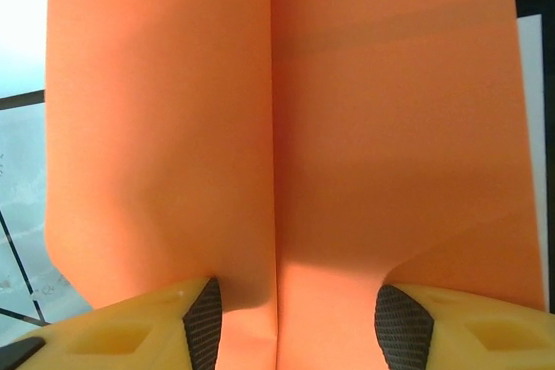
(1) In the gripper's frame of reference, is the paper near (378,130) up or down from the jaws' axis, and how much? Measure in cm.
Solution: 4.3 centimetres up
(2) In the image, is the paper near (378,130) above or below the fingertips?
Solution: above
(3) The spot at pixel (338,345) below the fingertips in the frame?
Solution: yes
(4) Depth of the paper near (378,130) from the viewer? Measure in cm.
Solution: 7.3 centimetres
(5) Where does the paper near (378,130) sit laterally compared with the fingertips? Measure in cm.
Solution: 1.2 centimetres right
